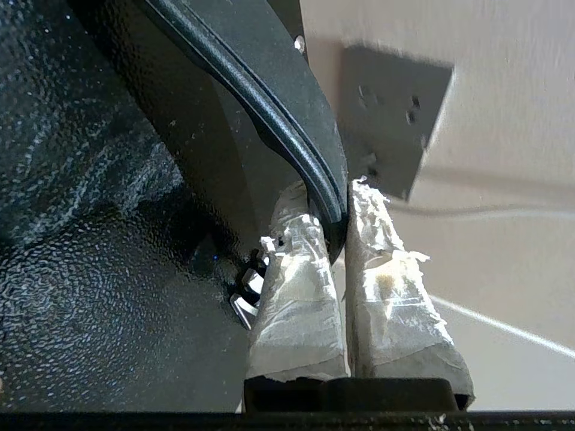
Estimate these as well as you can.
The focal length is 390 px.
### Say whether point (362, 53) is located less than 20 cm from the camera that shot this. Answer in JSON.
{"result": false}

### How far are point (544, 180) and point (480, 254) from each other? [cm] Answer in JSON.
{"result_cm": 15.1}

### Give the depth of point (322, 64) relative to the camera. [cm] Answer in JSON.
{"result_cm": 34.9}

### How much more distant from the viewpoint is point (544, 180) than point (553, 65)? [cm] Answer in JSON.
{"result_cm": 7.8}

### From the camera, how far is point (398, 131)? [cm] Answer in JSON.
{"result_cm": 36.4}

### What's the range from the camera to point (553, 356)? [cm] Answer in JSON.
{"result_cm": 55.3}

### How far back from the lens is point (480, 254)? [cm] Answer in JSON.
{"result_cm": 46.3}

